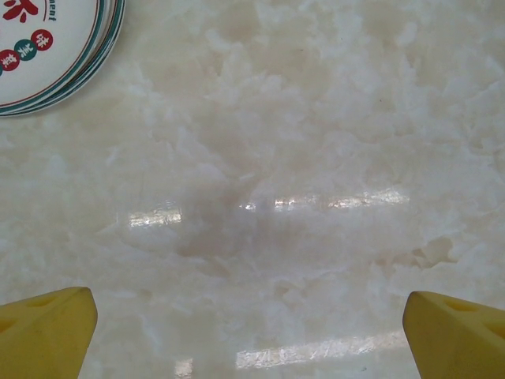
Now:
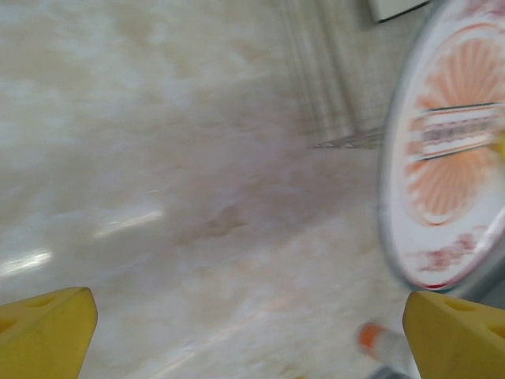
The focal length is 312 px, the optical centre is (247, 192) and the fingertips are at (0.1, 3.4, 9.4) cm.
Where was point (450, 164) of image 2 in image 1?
out of view
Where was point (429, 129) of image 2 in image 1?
out of view
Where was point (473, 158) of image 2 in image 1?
out of view
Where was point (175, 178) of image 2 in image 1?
[391, 193]
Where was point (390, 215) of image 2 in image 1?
out of view
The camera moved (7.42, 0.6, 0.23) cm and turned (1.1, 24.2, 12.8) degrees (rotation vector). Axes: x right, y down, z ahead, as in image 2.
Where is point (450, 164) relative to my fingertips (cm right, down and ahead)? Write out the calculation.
Match in image 1: out of view, so can't triangulate
Depth ~ 18.0 cm
Right of the camera ~ 11.9 cm
Down from the camera ~ -1.6 cm
From the fingertips = (right, down, depth) - fingertips = (11.9, -1.6, 18.0) - (0.1, 3.4, 9.4) = (11.8, -5.0, 8.6) cm
Between the fingers? no
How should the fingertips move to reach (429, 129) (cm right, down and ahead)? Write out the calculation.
Match in image 1: out of view, so can't triangulate
Depth ~ 15.9 cm
Right of the camera ~ 9.4 cm
Down from the camera ~ -3.3 cm
From the fingertips = (right, down, depth) - fingertips = (9.4, -3.3, 15.9) - (0.1, 3.4, 9.4) = (9.3, -6.7, 6.5) cm
Between the fingers? no
